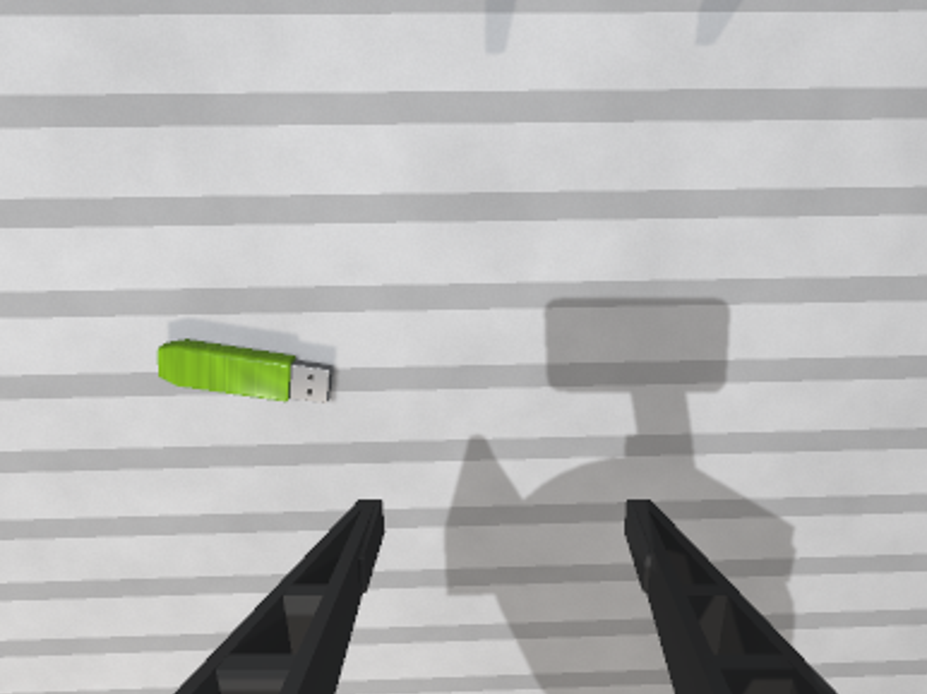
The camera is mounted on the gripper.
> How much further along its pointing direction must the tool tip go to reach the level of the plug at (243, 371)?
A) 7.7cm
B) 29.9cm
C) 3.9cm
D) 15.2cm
A)
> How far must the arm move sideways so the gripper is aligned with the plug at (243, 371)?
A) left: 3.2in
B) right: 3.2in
A)
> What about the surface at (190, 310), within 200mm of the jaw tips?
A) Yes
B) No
A)
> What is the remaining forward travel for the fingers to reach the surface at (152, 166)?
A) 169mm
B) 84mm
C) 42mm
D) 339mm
B)
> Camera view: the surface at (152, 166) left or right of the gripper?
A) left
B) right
A)
